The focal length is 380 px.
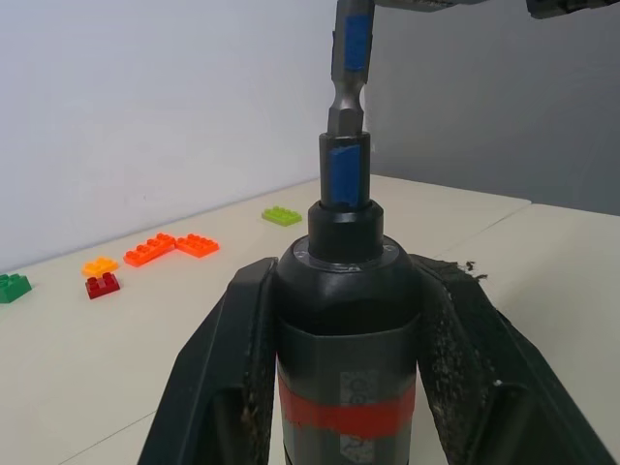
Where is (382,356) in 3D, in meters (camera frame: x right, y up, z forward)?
(0.015, -0.025, 0.079)

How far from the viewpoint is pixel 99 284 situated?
0.438 metres

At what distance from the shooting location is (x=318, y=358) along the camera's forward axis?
79 millimetres

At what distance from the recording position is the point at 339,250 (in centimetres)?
8.0

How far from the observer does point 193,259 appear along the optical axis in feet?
1.633

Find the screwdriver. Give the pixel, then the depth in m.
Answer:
[347,330], 0.076 m

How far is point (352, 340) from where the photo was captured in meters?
0.077

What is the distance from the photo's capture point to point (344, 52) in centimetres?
7.2

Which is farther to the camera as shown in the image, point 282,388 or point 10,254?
point 10,254

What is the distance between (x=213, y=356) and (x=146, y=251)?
0.489m

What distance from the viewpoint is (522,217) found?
0.511m

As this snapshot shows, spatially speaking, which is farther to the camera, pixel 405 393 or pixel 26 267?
pixel 26 267

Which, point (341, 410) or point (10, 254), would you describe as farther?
point (10, 254)

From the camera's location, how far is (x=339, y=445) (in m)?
0.084

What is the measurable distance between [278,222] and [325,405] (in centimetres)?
51.1

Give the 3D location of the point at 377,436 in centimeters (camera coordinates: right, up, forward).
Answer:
(1.5, -4.5, 8.4)
